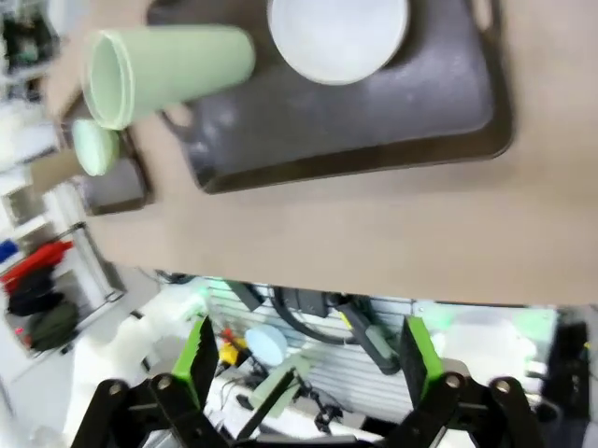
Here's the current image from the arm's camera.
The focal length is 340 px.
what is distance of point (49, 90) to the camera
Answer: 70.0 centimetres.
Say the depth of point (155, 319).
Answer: 84.1 centimetres.
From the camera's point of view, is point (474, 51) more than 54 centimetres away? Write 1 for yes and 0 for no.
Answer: 0
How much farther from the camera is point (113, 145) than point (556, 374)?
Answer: 12.4 centimetres.
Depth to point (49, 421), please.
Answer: 277.3 centimetres.
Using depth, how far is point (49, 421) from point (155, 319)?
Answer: 388.3 centimetres.
